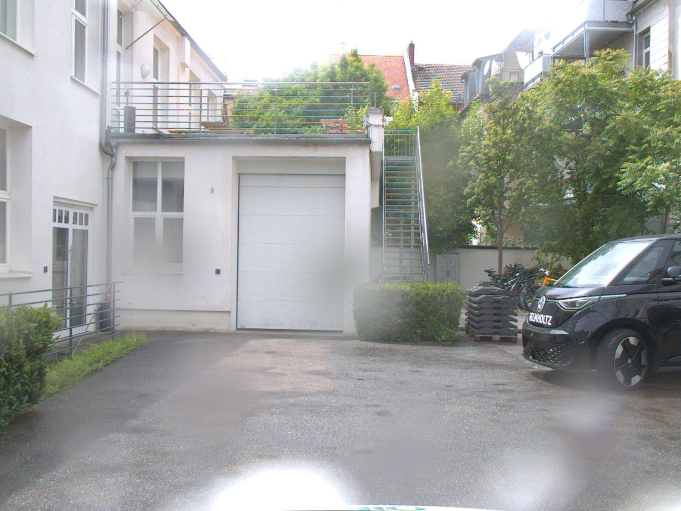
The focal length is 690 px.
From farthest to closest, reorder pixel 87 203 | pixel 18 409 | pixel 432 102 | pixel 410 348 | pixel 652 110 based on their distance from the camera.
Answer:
pixel 432 102, pixel 652 110, pixel 87 203, pixel 410 348, pixel 18 409

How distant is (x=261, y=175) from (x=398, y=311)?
192 inches

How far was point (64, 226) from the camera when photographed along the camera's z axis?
43.2 ft

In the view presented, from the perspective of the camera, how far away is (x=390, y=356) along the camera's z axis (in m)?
10.6

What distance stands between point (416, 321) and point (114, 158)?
24.1 ft

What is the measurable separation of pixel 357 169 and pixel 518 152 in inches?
316

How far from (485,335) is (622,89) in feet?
36.0

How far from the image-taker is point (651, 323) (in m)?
8.44

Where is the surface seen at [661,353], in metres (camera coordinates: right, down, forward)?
(3.95, 1.14, 8.49)

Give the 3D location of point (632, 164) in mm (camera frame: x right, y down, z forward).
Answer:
(7684, -2284, 18127)

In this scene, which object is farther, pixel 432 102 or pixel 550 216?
pixel 432 102

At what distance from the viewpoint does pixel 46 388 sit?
6.32 metres

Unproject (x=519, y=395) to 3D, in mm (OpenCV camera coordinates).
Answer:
(2023, 1504, 7788)

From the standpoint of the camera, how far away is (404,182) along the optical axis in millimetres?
21680

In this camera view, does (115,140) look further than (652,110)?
No

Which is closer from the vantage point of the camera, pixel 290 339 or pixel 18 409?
pixel 18 409

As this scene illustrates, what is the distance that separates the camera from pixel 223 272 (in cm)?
1482

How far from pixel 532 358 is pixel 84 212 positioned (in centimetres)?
948

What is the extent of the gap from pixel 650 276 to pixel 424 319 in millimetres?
4726

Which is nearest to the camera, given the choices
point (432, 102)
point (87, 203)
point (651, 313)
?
point (651, 313)

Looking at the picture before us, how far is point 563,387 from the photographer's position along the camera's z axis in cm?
844

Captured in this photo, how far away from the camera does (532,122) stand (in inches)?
829

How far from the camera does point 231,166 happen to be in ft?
48.7
